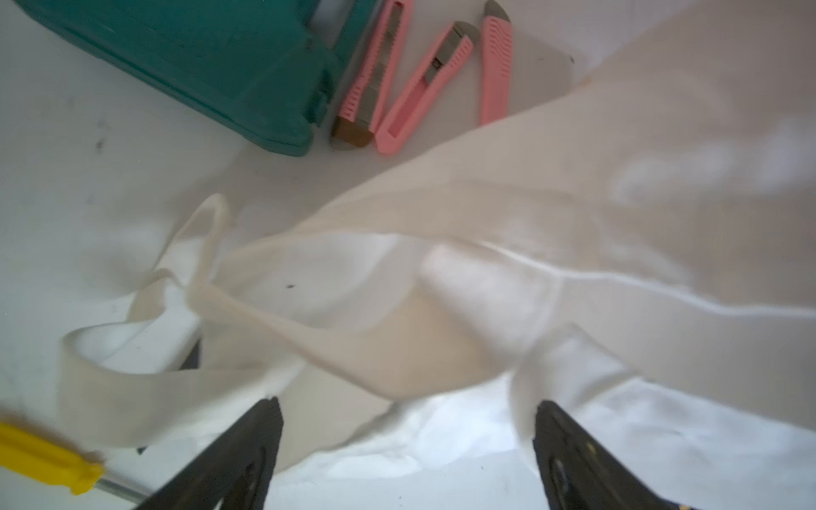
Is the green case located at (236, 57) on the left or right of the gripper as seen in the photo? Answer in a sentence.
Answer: In this image, the green case sits on the gripper's left.
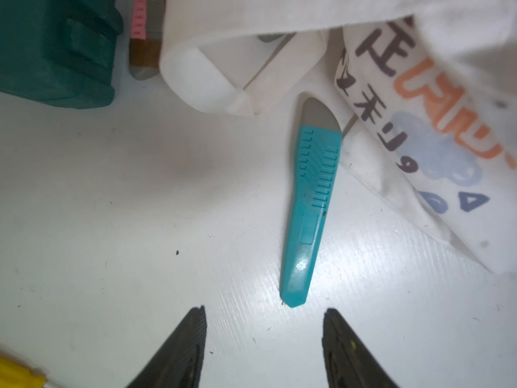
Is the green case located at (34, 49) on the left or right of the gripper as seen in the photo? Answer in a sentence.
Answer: In this image, the green case sits on the gripper's left.
